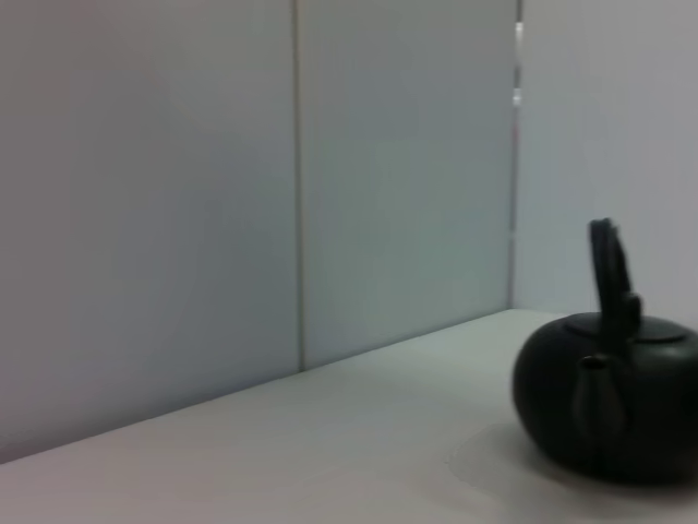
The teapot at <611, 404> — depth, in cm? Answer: 34.7 centimetres
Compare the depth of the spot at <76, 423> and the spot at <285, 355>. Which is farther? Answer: the spot at <285, 355>
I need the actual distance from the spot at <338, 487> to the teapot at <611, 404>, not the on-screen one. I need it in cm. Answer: 16.3 centimetres
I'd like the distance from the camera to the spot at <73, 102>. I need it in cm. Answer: 45.0 centimetres
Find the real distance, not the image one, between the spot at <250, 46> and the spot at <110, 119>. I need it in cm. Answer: 14.2 centimetres
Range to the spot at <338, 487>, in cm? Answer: 40.0 centimetres
